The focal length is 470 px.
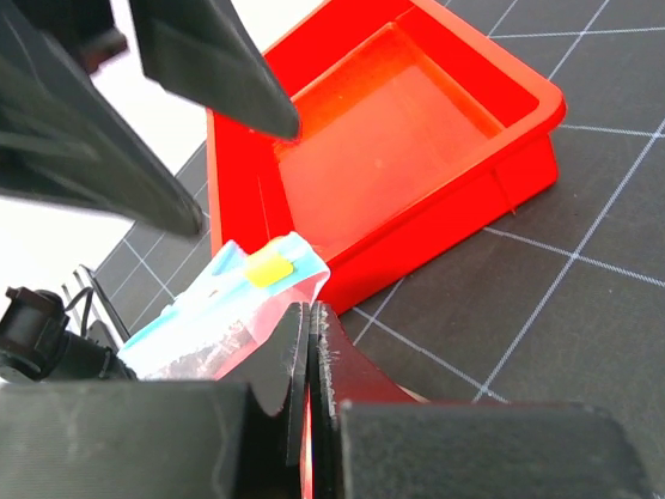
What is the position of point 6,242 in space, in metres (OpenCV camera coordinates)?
(-0.515, -0.011, 0.718)

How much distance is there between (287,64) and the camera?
65.0 centimetres

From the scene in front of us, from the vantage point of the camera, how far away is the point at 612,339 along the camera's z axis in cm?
27.4

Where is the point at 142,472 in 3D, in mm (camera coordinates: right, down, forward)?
(-12, 15, 30)

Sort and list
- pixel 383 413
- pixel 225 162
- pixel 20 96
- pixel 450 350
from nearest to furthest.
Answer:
pixel 383 413 → pixel 20 96 → pixel 450 350 → pixel 225 162

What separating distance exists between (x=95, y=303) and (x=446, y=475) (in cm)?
74.4

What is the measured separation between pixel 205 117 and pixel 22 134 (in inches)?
28.66

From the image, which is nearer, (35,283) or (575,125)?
(575,125)

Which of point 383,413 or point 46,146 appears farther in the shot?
point 46,146

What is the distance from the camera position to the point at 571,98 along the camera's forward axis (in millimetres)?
395

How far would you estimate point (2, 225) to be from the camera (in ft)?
2.321

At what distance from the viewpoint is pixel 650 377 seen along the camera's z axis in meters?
0.253

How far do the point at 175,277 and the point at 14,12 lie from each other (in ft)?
1.668

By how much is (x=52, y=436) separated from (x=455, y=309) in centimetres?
33.3

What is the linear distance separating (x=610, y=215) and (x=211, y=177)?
37.9 cm

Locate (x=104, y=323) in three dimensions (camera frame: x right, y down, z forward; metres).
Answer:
(-0.311, 0.101, 0.626)

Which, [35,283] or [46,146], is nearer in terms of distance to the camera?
[46,146]

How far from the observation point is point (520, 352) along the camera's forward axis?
0.983ft

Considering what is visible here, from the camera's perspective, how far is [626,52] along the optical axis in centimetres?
39.1

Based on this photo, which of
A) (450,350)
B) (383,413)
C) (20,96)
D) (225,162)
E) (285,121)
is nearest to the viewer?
(383,413)

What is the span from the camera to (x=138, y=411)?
3.2 centimetres

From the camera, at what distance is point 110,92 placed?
729 millimetres
